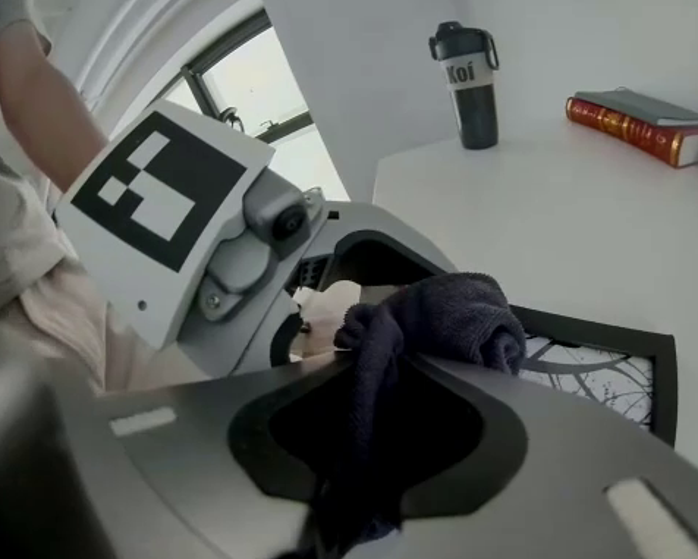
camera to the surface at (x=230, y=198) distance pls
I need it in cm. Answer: That's 8.2 cm.
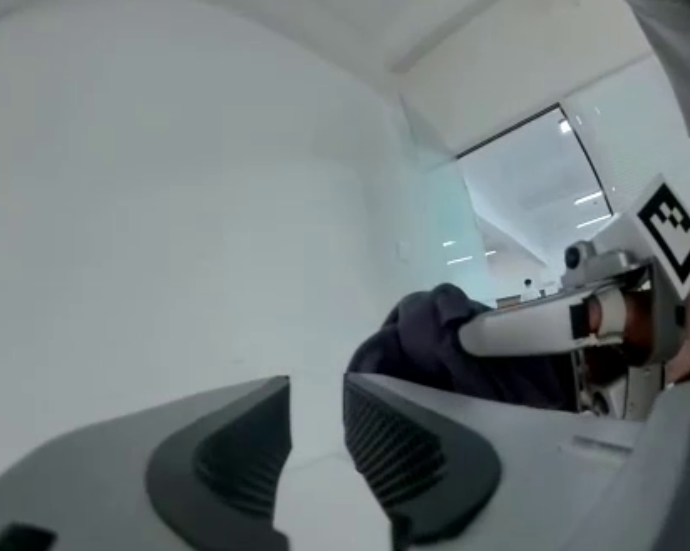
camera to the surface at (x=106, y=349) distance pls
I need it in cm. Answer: That's 39.1 cm.
